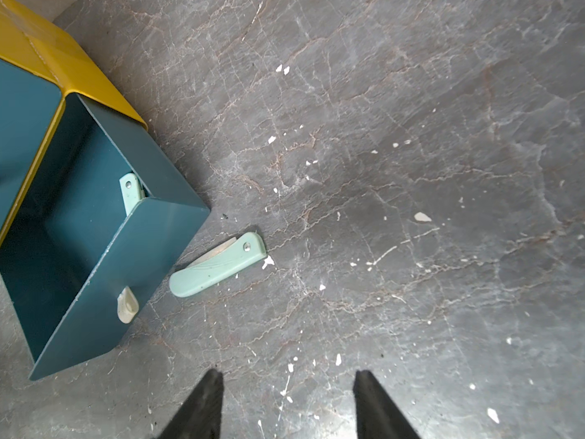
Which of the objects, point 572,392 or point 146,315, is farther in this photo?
point 146,315

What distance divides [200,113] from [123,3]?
0.188 metres

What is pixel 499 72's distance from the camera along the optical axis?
0.527 ft

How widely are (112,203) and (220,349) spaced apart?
18.4cm

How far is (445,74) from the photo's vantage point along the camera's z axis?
6.79 inches

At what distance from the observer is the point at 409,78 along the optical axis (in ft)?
0.593

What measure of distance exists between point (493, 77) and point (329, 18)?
119 mm

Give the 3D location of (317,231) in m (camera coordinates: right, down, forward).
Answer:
(0.017, 0.008, 0.199)

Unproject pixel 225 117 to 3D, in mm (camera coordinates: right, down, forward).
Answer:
(-59, -82, 242)

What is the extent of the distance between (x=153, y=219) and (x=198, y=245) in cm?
5.4

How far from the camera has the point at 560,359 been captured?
0.139m

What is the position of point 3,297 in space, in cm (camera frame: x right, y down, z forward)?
(-40.5, 10.3, 38.6)

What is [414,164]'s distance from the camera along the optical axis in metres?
0.175

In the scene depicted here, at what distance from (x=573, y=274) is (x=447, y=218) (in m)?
0.062

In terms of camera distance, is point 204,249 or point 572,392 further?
point 204,249

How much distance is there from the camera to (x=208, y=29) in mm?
260

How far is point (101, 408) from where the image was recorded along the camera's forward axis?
0.280 metres

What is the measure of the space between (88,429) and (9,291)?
155mm

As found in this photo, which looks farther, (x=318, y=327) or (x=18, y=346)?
(x=18, y=346)

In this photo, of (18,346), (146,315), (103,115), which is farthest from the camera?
(18,346)

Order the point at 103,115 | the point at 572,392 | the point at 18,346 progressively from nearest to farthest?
the point at 572,392
the point at 103,115
the point at 18,346

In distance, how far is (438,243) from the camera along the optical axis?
0.166 m

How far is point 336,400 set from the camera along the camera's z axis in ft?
0.600
